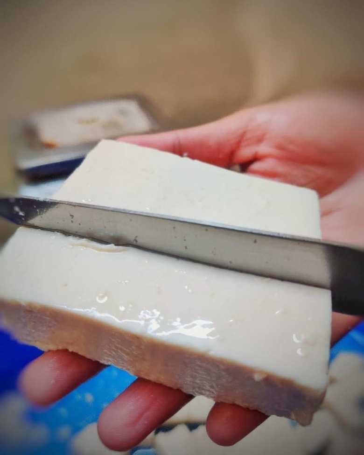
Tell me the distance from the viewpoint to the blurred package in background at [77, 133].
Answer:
0.437 metres
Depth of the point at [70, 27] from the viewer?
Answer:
0.324 metres
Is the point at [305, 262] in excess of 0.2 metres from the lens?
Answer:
yep
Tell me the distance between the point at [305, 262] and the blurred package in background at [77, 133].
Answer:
0.213 metres
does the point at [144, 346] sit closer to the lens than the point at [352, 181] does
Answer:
yep
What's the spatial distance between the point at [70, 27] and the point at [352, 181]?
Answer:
0.289 metres
